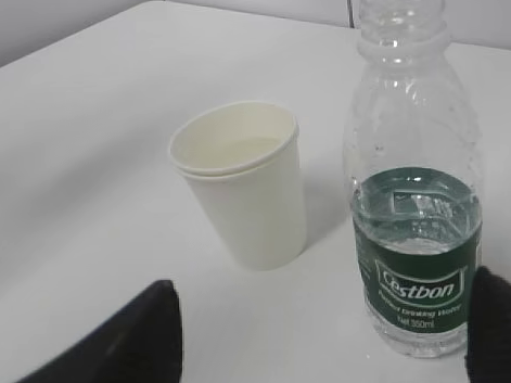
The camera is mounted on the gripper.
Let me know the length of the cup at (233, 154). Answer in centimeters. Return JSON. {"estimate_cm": 10.4}
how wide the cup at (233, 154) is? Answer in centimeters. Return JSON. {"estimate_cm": 6.2}
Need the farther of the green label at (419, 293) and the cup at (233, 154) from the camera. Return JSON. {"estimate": "cup"}
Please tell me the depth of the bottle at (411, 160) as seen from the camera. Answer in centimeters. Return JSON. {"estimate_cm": 20.8}
